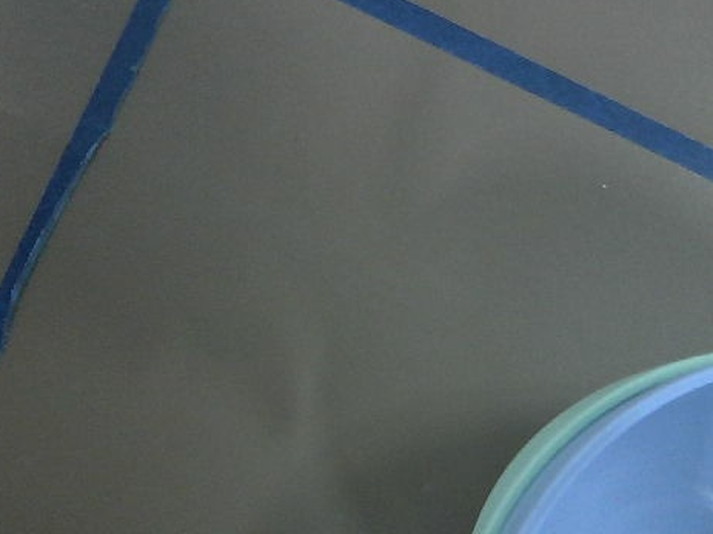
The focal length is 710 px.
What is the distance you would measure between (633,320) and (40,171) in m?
0.193

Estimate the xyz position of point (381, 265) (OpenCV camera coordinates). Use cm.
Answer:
(0.8, 0.0, 22.8)

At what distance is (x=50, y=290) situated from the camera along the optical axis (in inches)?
8.88

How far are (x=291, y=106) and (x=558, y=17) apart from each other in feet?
0.300

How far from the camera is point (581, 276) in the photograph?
0.753ft

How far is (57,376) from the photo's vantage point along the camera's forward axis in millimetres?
224

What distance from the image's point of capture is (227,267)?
22.7 centimetres

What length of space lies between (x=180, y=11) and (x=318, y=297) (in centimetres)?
9.9

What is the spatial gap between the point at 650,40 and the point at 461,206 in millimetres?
85

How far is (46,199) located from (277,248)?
72 millimetres

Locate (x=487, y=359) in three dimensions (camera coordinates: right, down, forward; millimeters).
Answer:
(42, 30, 228)

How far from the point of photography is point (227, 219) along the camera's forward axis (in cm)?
22.8

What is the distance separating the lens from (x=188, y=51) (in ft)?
0.754

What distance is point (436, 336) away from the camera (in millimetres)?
228

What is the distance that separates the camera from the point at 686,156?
0.764 ft

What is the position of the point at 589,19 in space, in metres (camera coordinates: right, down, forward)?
(0.076, -0.081, 0.232)

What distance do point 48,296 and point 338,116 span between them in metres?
0.105

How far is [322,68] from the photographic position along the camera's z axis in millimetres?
231
